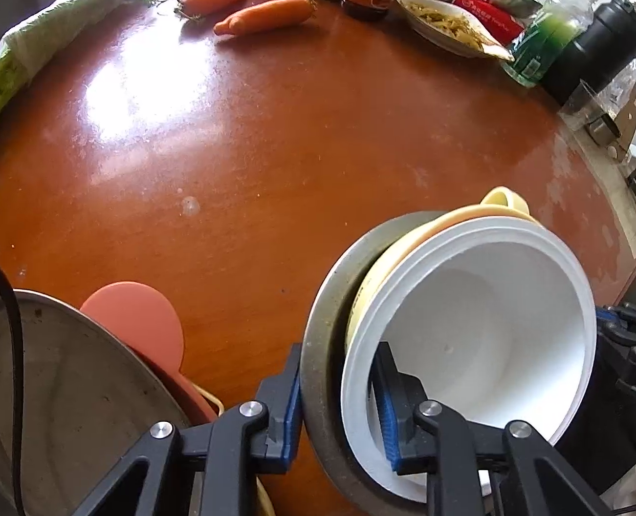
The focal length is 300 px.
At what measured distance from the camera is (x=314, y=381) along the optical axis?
89mm

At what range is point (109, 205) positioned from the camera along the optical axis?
147mm

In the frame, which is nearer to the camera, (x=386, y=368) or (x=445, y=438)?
(x=445, y=438)

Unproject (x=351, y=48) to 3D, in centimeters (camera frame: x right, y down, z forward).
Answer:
(2.8, -20.9, 24.3)

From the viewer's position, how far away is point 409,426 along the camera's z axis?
68 millimetres

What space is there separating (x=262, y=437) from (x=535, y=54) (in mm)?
497

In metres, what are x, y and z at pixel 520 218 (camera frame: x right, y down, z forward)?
(0.065, -0.014, 0.081)

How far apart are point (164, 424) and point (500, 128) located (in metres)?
0.344

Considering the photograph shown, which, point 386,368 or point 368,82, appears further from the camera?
point 368,82

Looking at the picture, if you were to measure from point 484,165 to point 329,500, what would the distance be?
0.265 m

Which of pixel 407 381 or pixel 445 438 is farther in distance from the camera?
pixel 407 381

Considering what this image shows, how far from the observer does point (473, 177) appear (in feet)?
0.684

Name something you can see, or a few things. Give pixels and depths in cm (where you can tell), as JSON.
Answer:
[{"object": "large steel plate", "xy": [67, 401]}, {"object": "white paper bowl", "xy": [471, 338], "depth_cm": 11.9}, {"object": "salmon-pink dish", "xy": [142, 318], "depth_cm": 9.8}, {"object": "grey metal plate", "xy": [318, 338], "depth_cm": 9.3}]

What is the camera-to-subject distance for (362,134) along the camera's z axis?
0.652ft

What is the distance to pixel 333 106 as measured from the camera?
20.4 cm

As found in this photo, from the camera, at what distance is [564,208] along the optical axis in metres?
0.231

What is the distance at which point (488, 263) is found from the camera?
103 millimetres

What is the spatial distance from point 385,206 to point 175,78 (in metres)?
0.194
